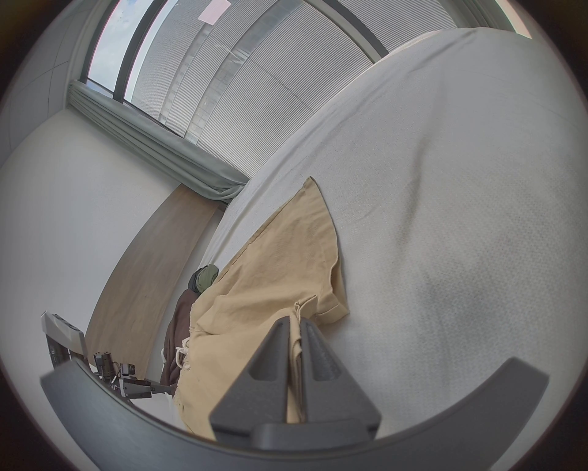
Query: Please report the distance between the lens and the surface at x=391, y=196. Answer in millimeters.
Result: ~129 mm
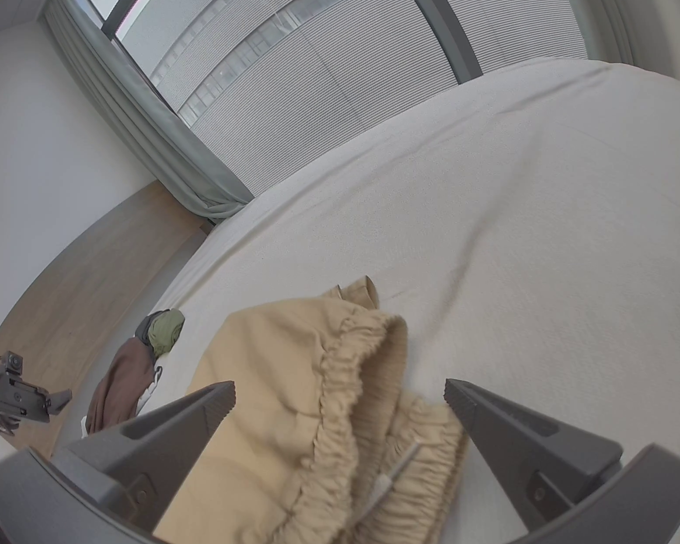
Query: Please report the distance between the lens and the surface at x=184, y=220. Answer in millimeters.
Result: ~1121 mm
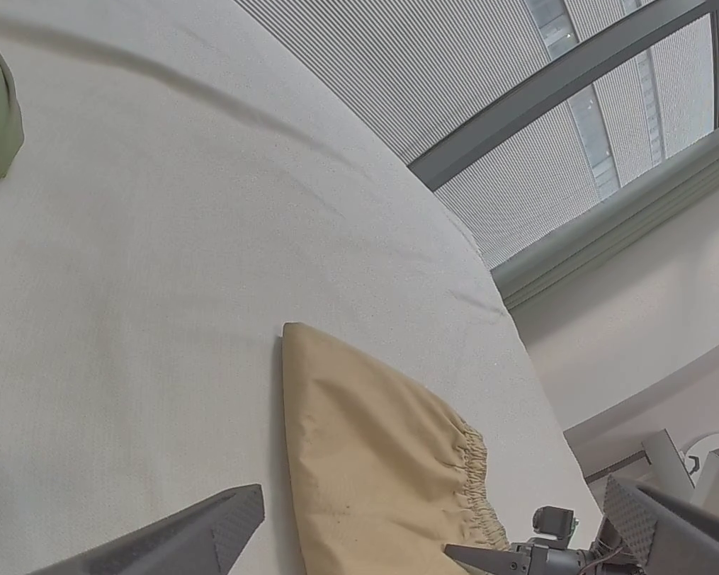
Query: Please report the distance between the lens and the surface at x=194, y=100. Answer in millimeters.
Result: ~423 mm
